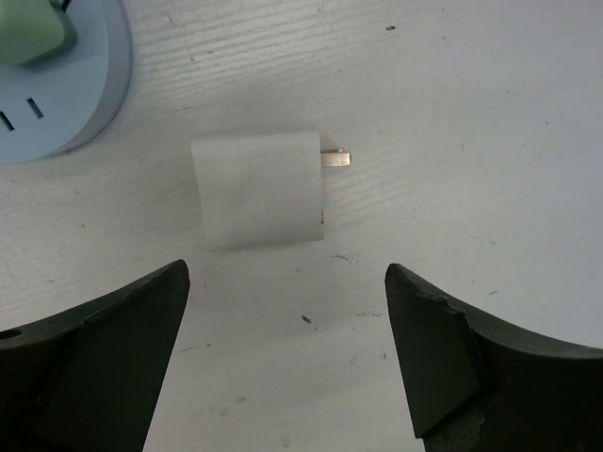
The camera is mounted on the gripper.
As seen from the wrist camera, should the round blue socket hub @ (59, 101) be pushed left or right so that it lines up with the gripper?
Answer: right
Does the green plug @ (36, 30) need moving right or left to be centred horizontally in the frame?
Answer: right
